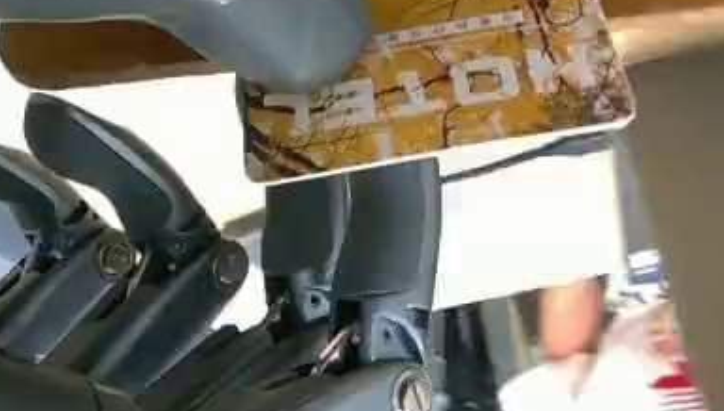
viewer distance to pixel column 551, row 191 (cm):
45.5
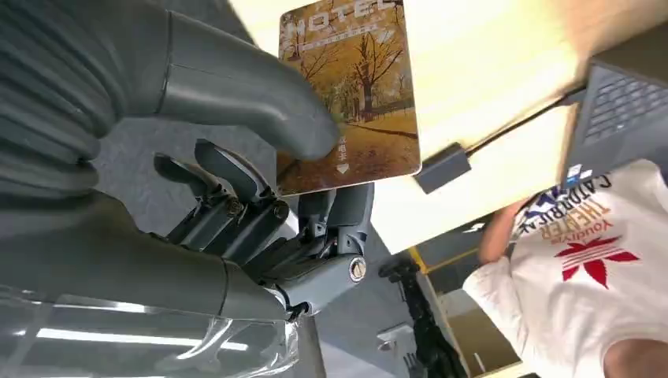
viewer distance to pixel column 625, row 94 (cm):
40.3
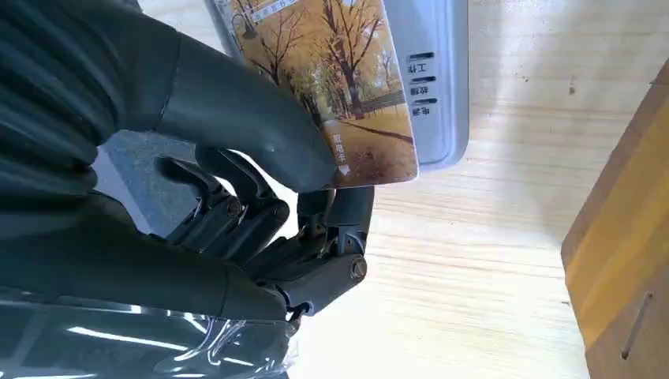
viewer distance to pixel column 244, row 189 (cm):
14.9
